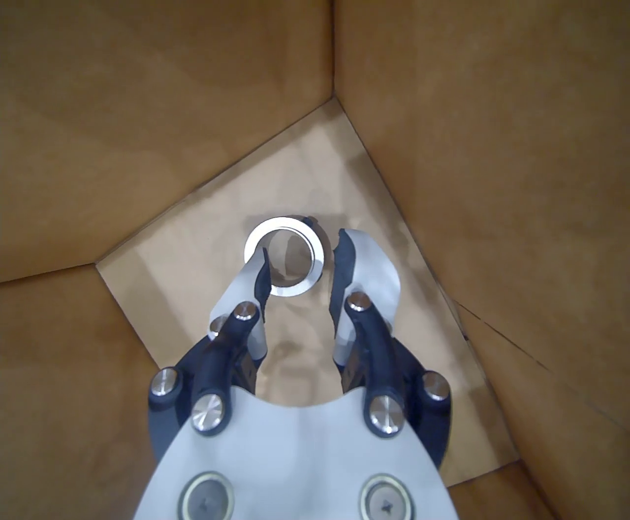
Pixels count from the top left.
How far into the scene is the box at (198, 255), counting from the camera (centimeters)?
16.5
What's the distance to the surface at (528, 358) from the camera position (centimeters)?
8.3
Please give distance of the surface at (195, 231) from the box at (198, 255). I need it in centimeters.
1.7
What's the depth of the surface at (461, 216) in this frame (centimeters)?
7.8
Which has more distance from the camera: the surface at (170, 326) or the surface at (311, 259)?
surface at (170, 326)
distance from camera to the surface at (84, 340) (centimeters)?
15.0
